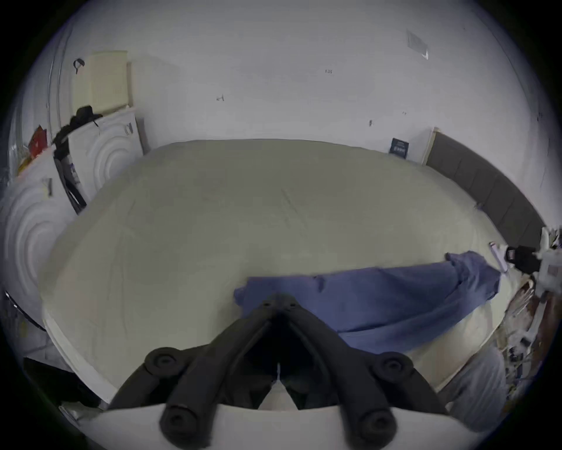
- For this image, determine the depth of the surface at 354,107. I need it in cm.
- The depth is 81.9 cm.
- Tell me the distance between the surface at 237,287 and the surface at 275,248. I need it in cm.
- That's roughly 9.4 cm.
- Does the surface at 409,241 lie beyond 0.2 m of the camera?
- Yes
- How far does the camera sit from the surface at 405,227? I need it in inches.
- The surface at 405,227 sits about 13.7 in away.
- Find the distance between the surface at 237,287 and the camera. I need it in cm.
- It's about 22.7 cm away.
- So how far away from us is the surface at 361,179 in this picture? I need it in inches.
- I'd estimate 20.7 in.
